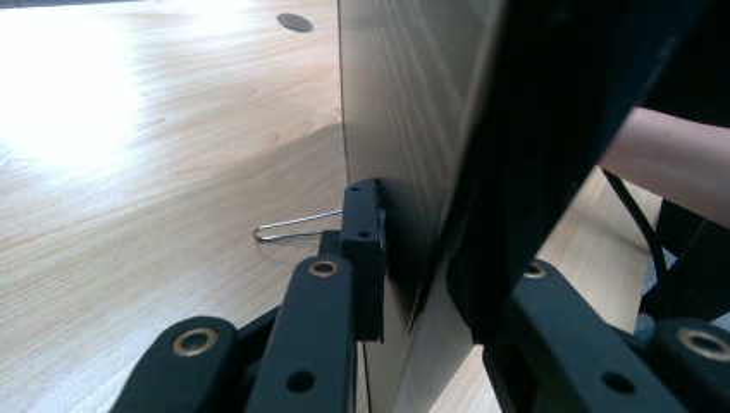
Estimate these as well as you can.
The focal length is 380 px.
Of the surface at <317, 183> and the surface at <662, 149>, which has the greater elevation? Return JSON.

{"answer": "surface at <662, 149>"}

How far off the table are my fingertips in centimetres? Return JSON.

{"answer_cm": 15.3}

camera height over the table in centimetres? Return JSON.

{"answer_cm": 23.0}

